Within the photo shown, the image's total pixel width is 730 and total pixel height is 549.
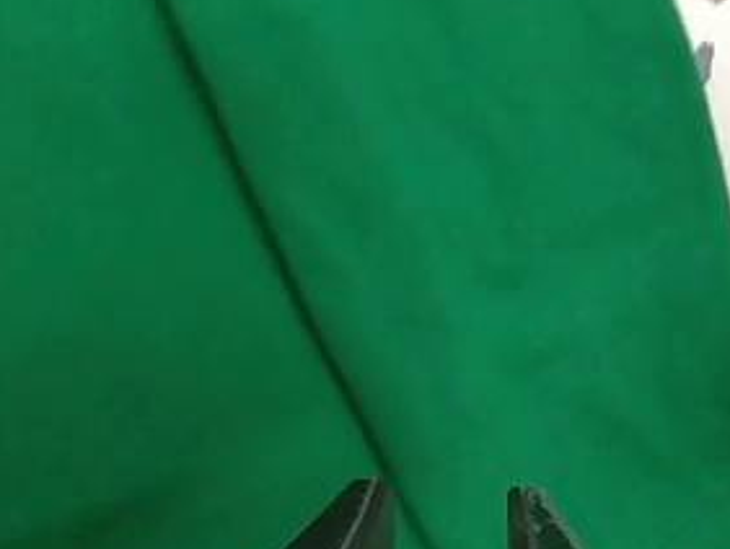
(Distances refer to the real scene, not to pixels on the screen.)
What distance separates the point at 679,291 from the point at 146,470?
0.435ft

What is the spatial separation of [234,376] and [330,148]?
0.044 metres

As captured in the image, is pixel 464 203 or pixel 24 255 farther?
pixel 464 203

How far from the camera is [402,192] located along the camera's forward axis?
0.636 ft

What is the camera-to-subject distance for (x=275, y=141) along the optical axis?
17.9cm

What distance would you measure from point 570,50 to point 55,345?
120 mm

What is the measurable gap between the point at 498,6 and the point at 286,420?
0.299ft

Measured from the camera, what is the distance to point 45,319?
16.3 centimetres

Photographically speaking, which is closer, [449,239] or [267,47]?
[267,47]

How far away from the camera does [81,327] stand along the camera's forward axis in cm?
16.6

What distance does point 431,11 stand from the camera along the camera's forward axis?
194 millimetres

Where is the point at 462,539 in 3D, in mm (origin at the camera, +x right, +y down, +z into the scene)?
(20, 56, 208)

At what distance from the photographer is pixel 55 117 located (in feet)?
0.527

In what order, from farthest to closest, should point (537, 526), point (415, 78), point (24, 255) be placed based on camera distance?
point (415, 78), point (24, 255), point (537, 526)

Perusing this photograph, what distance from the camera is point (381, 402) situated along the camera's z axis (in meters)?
0.195

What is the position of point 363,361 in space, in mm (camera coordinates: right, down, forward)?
(0, 17, 192)

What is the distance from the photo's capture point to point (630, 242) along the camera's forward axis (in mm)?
228

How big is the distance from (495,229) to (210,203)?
0.202 ft

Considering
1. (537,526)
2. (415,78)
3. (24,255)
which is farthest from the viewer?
(415,78)

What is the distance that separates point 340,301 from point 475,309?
0.032 meters

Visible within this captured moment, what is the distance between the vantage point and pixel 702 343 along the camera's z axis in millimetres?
242

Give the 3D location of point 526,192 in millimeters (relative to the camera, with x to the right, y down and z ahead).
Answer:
(34, -17, 211)

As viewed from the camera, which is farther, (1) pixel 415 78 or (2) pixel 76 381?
(1) pixel 415 78
